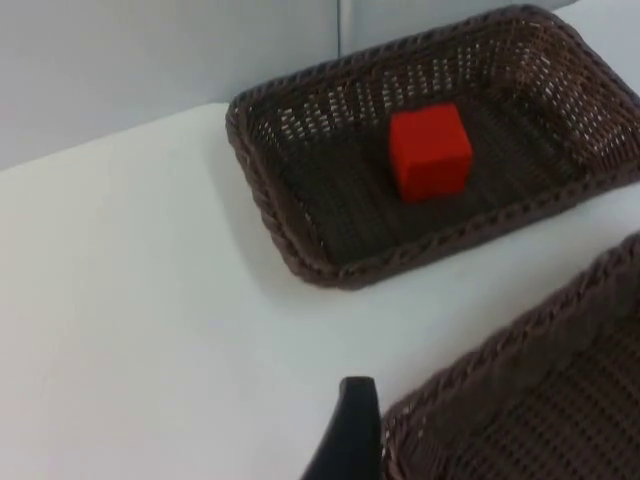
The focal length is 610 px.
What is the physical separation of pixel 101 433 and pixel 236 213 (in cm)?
19.5

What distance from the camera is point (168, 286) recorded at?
475mm

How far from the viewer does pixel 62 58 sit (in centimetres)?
47.5

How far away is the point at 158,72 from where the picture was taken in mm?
520

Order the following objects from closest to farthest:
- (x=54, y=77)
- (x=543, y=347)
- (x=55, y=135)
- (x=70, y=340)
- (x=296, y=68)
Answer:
(x=543, y=347) → (x=70, y=340) → (x=54, y=77) → (x=55, y=135) → (x=296, y=68)

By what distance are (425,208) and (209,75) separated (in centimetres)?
22.7

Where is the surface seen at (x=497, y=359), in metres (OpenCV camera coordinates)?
(0.104, 0.065, 0.372)

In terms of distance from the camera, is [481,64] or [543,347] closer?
[543,347]

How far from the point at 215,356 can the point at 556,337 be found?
0.767 feet

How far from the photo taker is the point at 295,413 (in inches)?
16.56

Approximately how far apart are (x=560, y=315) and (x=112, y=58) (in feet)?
1.263

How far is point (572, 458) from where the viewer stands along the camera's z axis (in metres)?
0.387

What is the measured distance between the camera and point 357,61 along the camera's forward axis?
491 mm

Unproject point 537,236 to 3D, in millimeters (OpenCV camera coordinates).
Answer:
(168, -12, 485)

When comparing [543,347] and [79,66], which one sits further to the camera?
[79,66]

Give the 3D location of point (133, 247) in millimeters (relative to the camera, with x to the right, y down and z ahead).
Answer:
(-153, -3, 495)

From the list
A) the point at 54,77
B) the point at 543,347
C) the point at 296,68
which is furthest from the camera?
the point at 296,68

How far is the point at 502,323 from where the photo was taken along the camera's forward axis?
0.449 metres

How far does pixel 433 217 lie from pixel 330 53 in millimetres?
207

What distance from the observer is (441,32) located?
506mm

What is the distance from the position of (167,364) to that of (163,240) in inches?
4.20

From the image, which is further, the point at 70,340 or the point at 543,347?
the point at 70,340

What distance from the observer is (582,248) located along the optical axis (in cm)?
47.9
